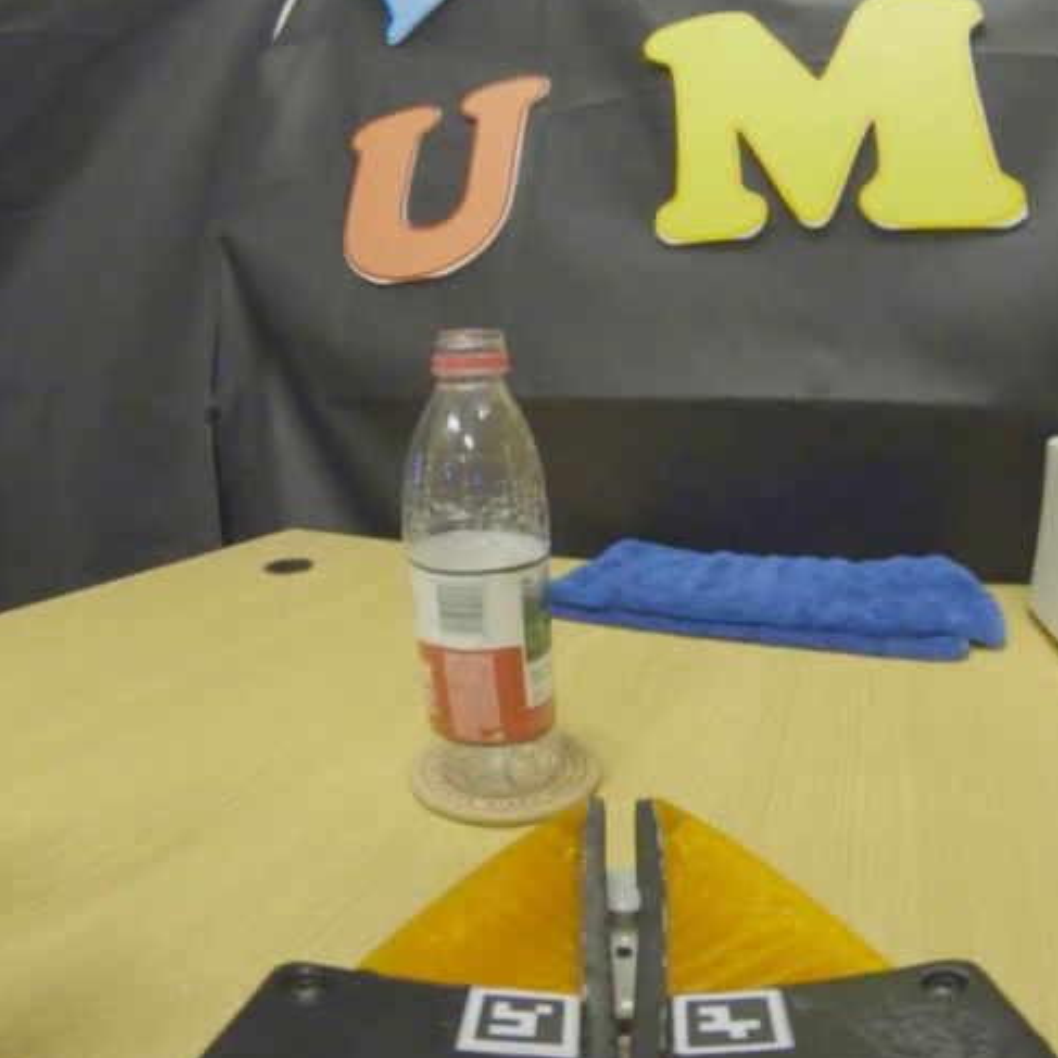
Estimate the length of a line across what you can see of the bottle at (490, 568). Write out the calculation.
Actual size ≈ 5.8 cm
Opposite edges: (412, 577), (546, 562)
Size in the image = √((546 − 412)² + (577 − 562)²) = 135 px
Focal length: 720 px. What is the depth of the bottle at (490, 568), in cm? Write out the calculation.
Depth = focal length × actual size / size in the image = 720 × 5.8 / 135 = 30.9 cm
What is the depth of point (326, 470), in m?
0.974
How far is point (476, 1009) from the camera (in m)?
0.067
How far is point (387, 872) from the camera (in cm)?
25.4
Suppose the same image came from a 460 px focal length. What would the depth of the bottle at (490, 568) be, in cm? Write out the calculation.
Depth = focal length × actual size / size in the image = 460 × 5.8 / 135 = 19.8 cm
